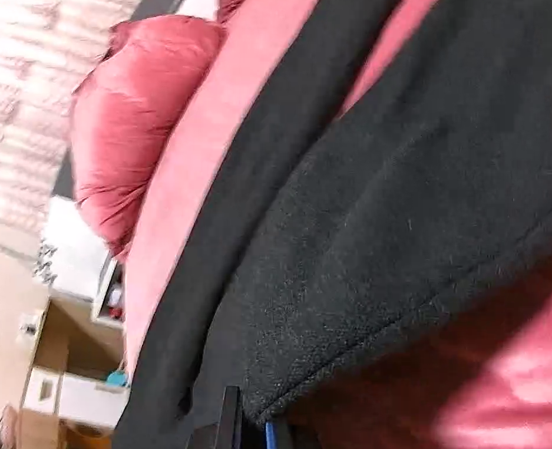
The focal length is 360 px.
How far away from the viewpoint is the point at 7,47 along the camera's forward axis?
4.397 feet

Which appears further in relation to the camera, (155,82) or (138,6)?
(138,6)

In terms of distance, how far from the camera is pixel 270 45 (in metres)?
0.585

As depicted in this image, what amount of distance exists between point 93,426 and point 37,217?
3.785 feet

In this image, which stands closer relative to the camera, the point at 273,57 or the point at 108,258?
the point at 273,57

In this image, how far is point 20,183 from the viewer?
5.235 feet

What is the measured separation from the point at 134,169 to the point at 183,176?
1.399ft

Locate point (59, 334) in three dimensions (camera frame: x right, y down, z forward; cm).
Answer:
(-133.7, 63.2, 187.2)

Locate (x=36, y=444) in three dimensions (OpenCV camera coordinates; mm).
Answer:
(-1080, 933, 1130)

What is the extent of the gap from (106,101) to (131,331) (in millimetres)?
773

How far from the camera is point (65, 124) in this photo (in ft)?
5.278

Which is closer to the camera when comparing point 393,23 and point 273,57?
point 393,23

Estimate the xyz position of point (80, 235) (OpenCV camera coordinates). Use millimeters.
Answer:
(-1054, 25, 1767)

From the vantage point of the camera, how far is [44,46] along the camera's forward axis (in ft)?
4.687

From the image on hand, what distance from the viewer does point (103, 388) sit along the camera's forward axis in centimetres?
147.7

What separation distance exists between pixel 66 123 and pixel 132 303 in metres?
1.329

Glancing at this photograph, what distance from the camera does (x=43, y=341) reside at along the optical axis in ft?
5.421

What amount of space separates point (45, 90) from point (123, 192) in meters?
1.025

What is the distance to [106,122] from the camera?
104.2 centimetres

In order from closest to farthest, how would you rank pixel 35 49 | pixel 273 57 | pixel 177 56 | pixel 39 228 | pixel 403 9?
pixel 403 9 → pixel 273 57 → pixel 177 56 → pixel 35 49 → pixel 39 228

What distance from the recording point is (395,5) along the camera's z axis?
0.305m

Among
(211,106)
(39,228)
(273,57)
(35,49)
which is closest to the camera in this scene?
(273,57)

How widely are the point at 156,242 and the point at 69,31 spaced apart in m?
1.515
